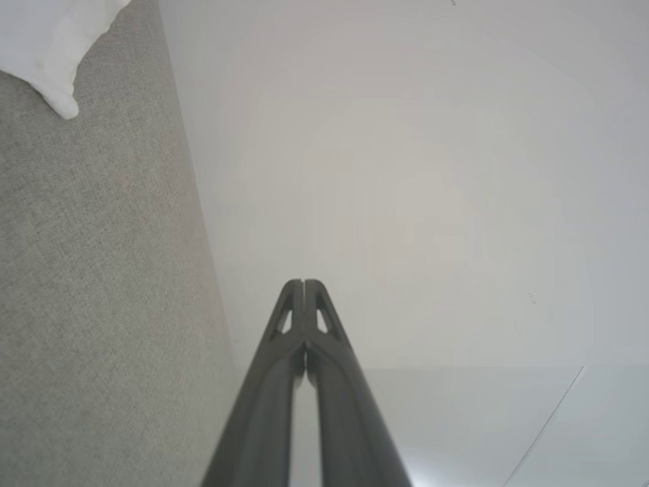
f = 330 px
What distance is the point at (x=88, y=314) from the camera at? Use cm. 18.6 cm
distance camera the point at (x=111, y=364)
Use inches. 8.1 in
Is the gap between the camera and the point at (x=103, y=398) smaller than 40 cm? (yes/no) Yes
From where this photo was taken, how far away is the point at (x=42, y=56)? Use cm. 16.1 cm
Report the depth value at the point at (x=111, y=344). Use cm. 20.7 cm
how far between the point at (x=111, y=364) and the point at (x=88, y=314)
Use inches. 1.6 in
